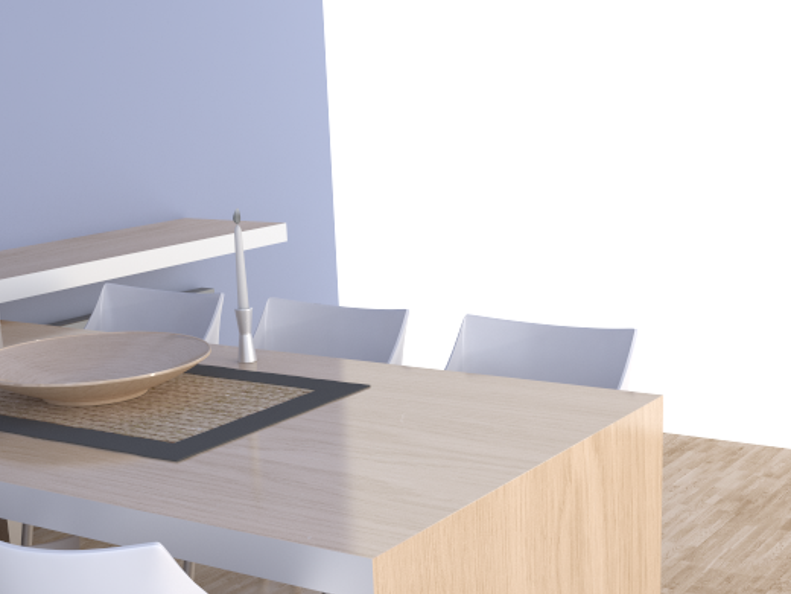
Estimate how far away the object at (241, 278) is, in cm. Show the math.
Endpoints: (237, 211), (247, 364)
Actual size ≈ 34.5 cm
Size in pixels = √((247 − 237)² + (364 − 211)²) = 153 px
Focal length ≈ 1350 px
Depth = focal length × actual size / size in pixels = 1350 × 34.5 / 153 = 304.4 cm
